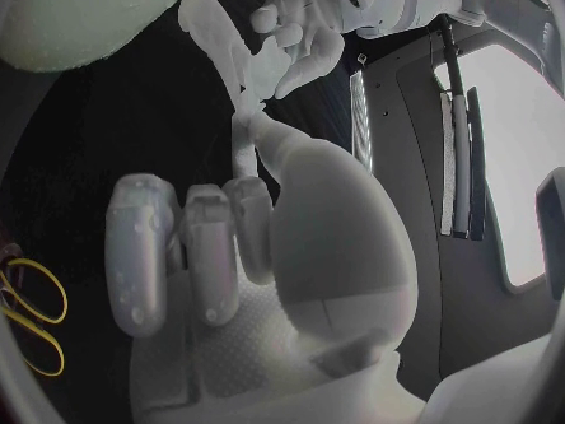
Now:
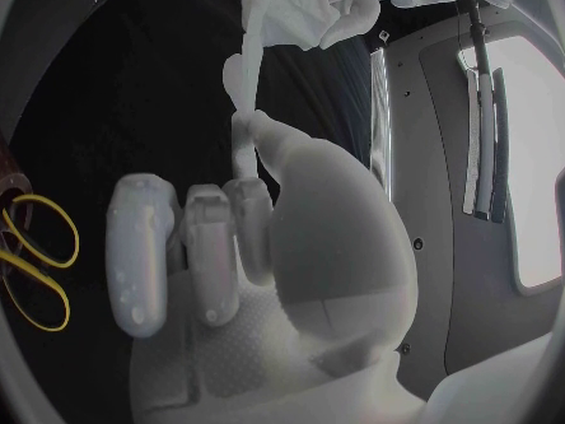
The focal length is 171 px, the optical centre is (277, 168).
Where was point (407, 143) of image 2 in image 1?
[387, 162]
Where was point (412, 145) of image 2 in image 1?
[392, 165]
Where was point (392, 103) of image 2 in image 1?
[372, 125]
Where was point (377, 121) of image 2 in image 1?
[357, 143]
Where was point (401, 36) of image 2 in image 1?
[378, 57]
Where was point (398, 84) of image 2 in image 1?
[377, 105]
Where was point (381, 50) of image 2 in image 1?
[359, 72]
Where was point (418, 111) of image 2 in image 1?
[396, 130]
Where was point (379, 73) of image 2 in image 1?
[358, 95]
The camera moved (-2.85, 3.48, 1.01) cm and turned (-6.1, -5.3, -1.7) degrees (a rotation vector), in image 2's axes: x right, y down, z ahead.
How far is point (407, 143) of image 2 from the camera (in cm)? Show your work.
Match in image 1: (387, 162)
Lens distortion: too large to triangulate
Depth ≈ 140.6 cm
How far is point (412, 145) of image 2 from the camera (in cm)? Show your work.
Match in image 1: (392, 165)
Lens distortion: too large to triangulate
Depth ≈ 135.1 cm
